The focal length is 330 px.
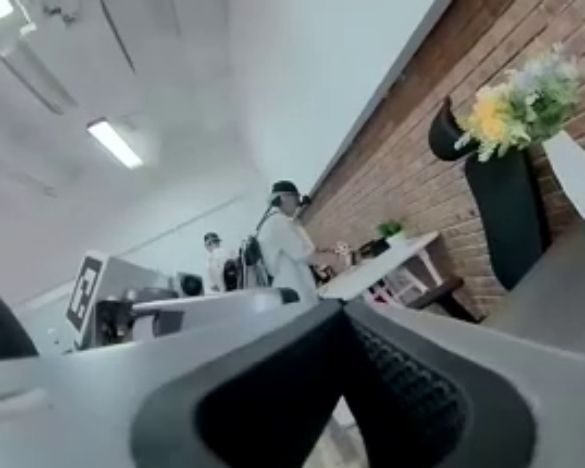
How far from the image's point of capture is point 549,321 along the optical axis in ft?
1.301

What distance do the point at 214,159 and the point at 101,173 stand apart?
4.959 feet

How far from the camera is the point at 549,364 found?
0.064m

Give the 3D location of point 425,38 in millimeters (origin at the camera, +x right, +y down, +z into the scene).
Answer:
(423, -623, 877)

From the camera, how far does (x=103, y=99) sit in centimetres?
248.9

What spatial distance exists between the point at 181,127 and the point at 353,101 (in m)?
3.141

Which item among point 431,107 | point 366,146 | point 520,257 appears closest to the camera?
point 520,257

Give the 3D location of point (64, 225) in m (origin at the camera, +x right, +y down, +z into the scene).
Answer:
(-3.065, 0.017, 4.174)

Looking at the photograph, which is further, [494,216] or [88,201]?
[88,201]

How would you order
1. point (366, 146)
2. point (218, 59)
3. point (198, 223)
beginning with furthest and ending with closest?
1. point (198, 223)
2. point (218, 59)
3. point (366, 146)

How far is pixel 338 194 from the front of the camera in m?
2.543

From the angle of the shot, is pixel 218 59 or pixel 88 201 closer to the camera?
pixel 218 59

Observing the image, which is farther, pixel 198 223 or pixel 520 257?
pixel 198 223

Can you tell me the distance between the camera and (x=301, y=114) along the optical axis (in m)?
2.018

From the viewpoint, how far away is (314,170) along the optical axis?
92.03 inches

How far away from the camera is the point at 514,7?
1.930ft

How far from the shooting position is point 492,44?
2.352 ft

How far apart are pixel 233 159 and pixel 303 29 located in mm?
3090

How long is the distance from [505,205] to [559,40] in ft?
1.551

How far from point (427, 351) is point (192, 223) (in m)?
4.491

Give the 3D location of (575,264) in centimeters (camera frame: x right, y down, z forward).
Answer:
(47.7, 8.0, 45.6)

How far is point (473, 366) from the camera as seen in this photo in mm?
70

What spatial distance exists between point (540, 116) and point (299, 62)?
1491mm
